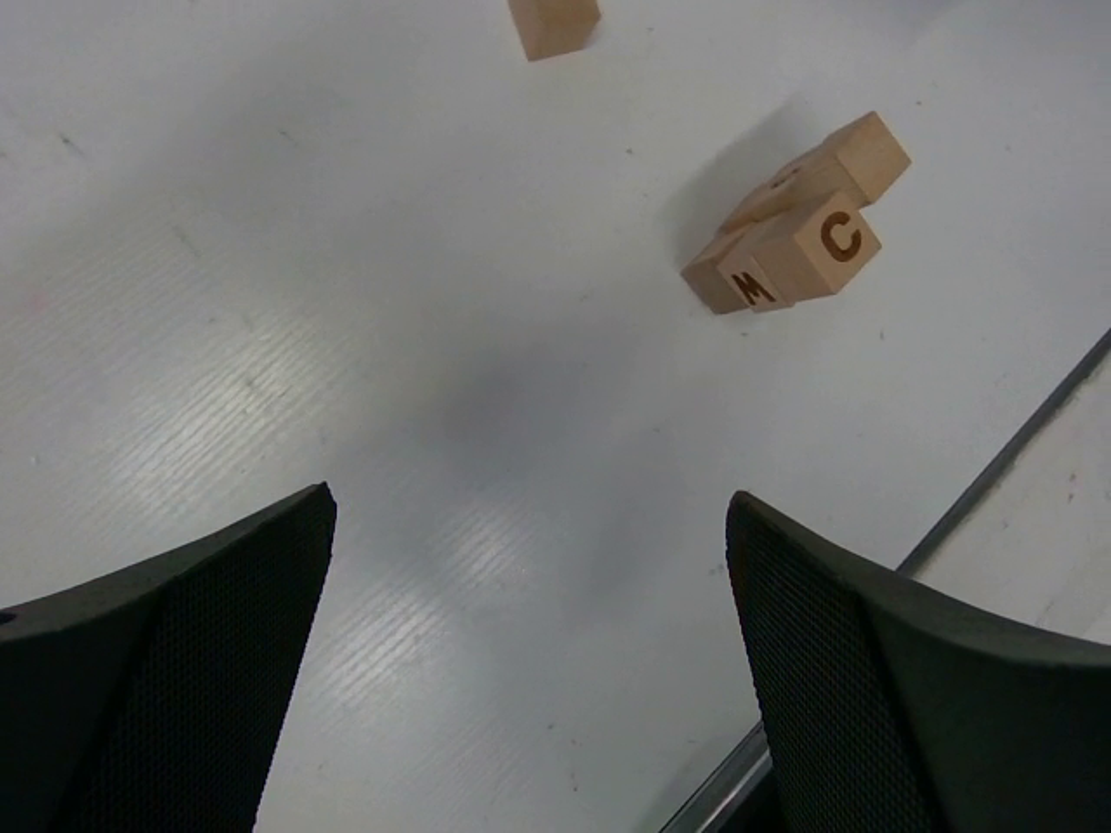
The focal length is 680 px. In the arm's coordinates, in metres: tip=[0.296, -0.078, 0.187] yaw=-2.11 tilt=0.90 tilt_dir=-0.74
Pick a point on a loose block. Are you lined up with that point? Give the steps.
Loose block: at (556, 25)
Going straight down, the gripper lands at: (450, 453)
Gap right in the picture ≈ 0.042 m
Gap up in the picture ≈ 0.193 m
Picture right, in the arm's axes = (cos(yaw), sin(yaw)) = (cos(-2.11), sin(-2.11)) = (-0.513, -0.858)
Picture up, in the arm's axes = (-sin(yaw), cos(yaw)) = (0.858, -0.513)
Move = gap right × picture right + gap up × picture up = 0.042 × (-0.513, -0.858) + 0.193 × (0.858, -0.513) = (0.144, -0.135) m
Target = tip + move = (0.296, -0.078) + (0.144, -0.135) = (0.440, -0.213) m
Distance to move = √(0.144² + (-0.135)²) = 0.197 m
Lined up (within 0.02 m)? 0.197 ≥ 0.02, so no
